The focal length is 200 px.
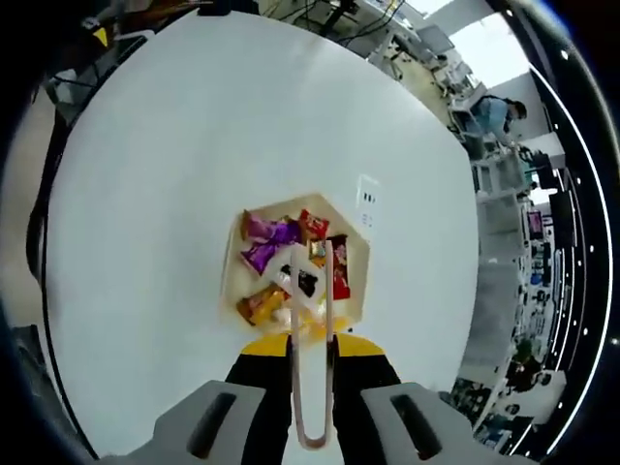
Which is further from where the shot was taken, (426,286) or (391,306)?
(426,286)

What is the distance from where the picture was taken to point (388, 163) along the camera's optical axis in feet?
1.293

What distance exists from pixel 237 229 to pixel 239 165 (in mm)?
91

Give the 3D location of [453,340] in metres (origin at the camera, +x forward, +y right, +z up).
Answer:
(0.477, 0.443, -0.322)

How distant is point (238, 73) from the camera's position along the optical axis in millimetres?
266

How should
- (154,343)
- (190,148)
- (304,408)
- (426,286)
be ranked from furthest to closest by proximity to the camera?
(426,286)
(304,408)
(190,148)
(154,343)

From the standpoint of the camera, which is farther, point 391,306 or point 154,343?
point 391,306

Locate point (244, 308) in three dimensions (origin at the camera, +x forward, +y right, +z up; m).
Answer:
(0.232, -0.085, -0.086)

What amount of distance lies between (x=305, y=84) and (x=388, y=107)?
0.243 m

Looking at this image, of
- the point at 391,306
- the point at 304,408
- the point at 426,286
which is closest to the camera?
the point at 304,408

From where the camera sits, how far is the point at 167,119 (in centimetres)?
21.1

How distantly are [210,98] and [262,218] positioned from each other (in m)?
0.228

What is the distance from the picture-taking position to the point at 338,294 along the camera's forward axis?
29.1cm

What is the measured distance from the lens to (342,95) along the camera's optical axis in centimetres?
36.3

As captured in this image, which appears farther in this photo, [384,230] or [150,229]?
[384,230]

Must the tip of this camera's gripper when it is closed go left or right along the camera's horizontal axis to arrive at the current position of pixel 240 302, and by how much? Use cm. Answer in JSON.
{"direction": "left", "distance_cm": 10.2}

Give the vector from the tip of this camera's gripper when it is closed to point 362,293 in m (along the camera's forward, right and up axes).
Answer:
(0.163, 0.062, -0.025)

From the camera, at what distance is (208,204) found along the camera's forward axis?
238 mm

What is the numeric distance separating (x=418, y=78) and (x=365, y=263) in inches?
146.37

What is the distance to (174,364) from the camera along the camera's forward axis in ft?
0.622

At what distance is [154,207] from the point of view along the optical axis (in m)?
0.204

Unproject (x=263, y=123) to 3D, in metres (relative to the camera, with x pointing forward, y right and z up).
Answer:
(0.280, -0.080, 0.182)

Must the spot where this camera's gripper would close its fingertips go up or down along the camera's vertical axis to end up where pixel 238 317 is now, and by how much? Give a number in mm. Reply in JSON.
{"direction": "down", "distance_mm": 47}

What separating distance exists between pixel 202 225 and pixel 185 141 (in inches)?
5.03

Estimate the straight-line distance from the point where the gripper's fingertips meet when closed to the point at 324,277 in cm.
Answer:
14.9

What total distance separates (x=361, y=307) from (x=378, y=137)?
1.138ft

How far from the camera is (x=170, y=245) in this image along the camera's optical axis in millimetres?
212
